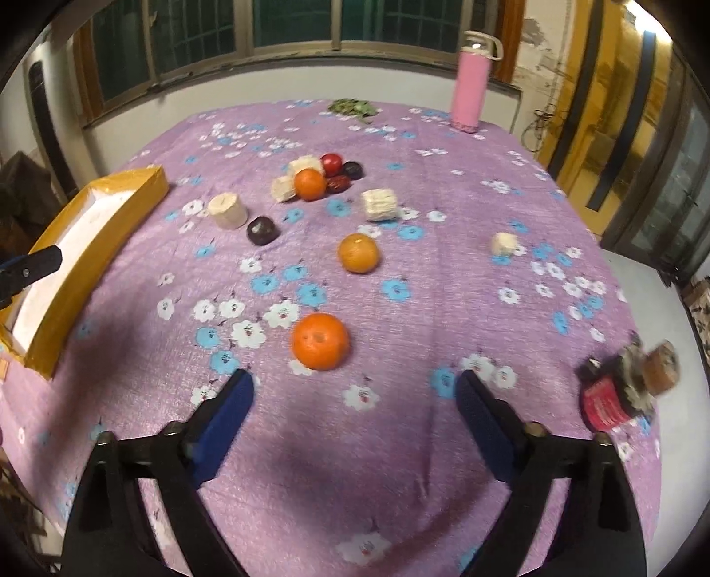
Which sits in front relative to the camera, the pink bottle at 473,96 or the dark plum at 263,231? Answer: the dark plum
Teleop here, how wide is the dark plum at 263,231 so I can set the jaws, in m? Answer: 0.027 m
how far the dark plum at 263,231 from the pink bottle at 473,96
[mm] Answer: 507 mm
